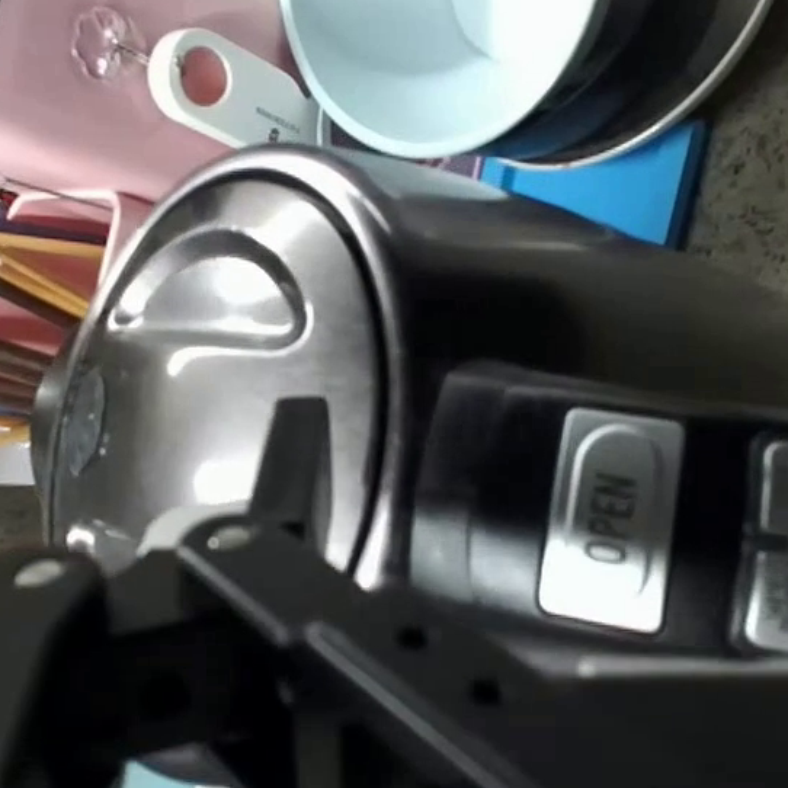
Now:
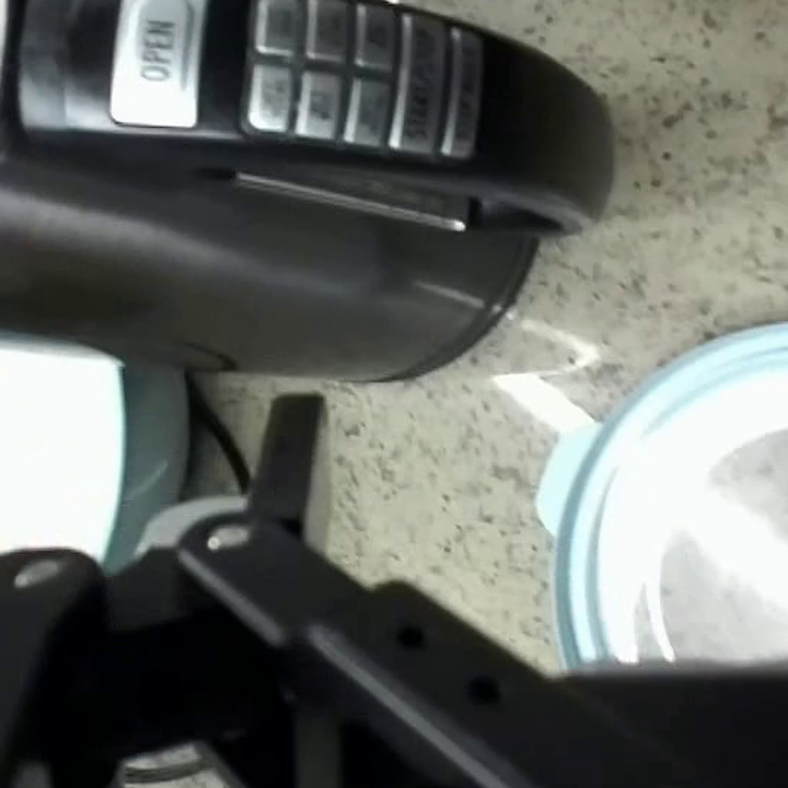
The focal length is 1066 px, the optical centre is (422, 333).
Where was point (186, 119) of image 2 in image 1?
[647, 622]
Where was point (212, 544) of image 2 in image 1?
on the gripper
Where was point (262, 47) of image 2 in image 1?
[767, 523]
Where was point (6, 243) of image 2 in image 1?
hidden
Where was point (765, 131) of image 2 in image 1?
out of view
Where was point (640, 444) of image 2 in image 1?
out of view
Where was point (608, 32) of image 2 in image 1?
out of view
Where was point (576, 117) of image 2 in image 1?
out of view
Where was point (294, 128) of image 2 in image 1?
out of view
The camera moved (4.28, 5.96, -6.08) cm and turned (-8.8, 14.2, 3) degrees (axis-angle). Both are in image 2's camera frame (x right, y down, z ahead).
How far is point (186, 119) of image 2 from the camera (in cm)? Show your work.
In image 1: (647, 622)
Lens distortion: small
With the camera's turn undone = (647, 622) rotated by (8.8, -14.2, -3) degrees = (387, 442)
Disparity in y = 442 − 119 = 323 px
Pixels from centre = 442 − 333 = 109 px
Depth = (focal length × move down − pixels from centre × move ahead) ÷ disparity = (1066 × 5.96 − 109 × (-6.08)) ÷ 323 = (6353.36 − (-662.72)) ÷ 323 = 7016.08 ÷ 323 = 21.7 cm
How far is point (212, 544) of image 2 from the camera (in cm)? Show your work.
In image 1: it moves with the camera, so can't triangulate
Depth ≈ 11.2 cm
